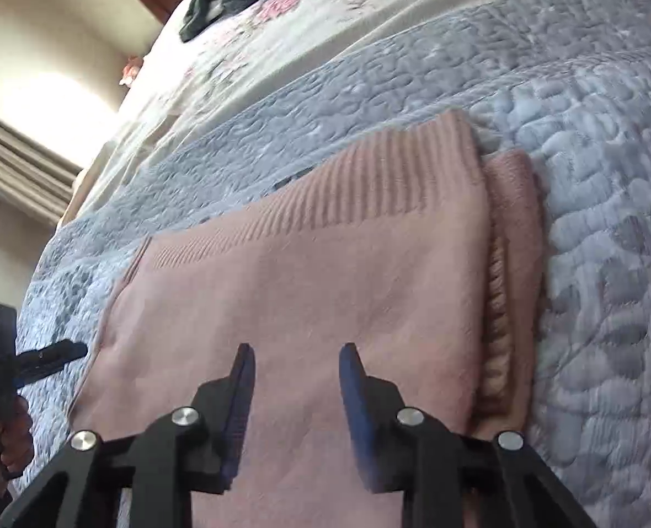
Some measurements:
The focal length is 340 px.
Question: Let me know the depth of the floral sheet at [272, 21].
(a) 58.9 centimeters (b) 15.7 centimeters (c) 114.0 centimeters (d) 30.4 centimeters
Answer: (a) 58.9 centimeters

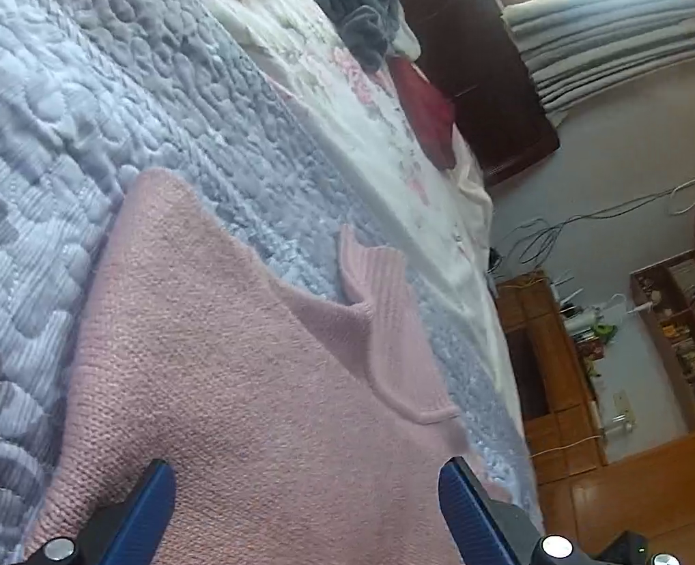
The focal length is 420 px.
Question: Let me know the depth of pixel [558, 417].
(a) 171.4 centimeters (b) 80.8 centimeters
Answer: (a) 171.4 centimeters

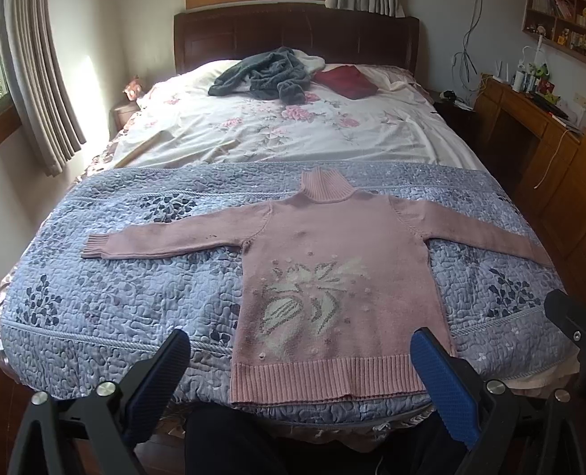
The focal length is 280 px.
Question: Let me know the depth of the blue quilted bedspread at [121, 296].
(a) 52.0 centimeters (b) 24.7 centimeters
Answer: (a) 52.0 centimeters

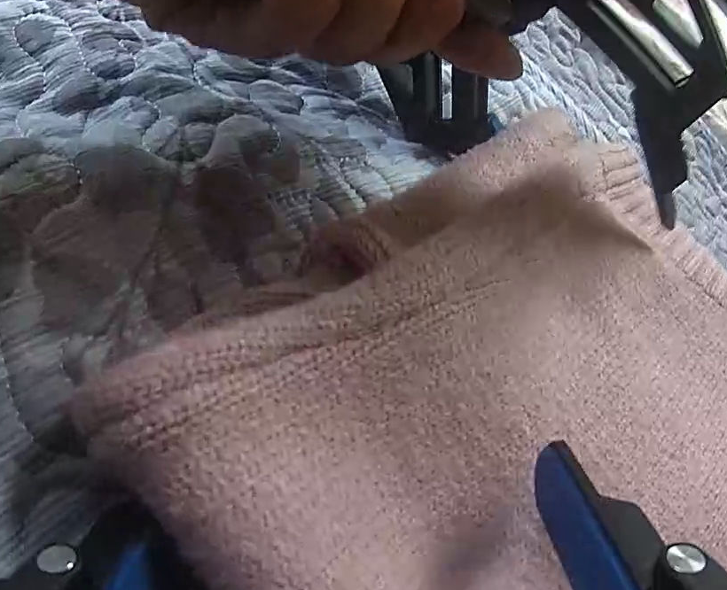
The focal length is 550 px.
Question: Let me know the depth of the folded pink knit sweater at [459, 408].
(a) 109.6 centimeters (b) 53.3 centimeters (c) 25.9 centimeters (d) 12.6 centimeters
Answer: (d) 12.6 centimeters

